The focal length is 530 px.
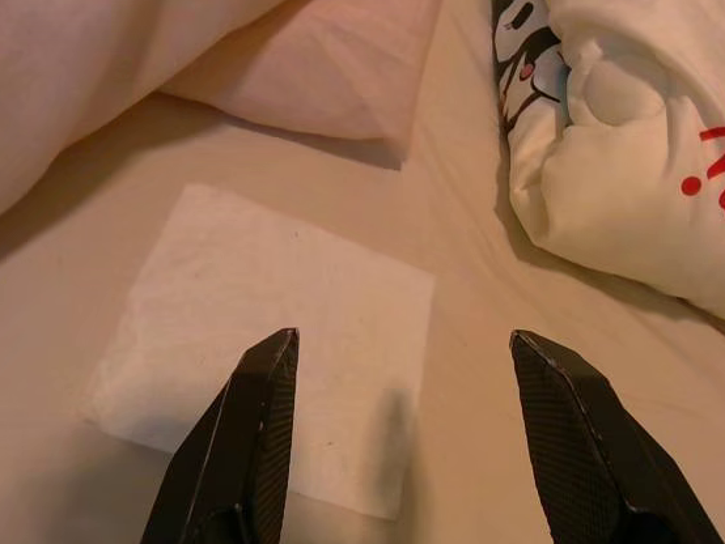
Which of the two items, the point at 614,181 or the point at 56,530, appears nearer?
the point at 56,530

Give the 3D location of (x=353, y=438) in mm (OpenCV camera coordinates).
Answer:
(-3, 54, 172)

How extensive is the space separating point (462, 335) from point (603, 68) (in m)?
0.135

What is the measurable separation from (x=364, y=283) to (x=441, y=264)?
1.55 inches

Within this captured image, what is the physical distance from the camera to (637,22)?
0.754 ft

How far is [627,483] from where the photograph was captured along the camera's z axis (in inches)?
2.73

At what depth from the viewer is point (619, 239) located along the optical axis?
0.225 metres

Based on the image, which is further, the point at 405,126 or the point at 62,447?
the point at 405,126

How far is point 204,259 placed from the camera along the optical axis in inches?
7.21

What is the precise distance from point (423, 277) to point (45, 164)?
137mm

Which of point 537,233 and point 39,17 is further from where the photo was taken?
point 537,233

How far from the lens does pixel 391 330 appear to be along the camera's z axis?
7.80 inches

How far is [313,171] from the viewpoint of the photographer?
0.222m

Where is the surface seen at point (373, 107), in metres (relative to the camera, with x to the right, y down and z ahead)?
(0.004, -0.066, 0.216)

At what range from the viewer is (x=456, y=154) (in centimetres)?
26.8

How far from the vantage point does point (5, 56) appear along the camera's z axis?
127 millimetres

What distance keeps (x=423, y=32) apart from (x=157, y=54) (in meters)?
0.106
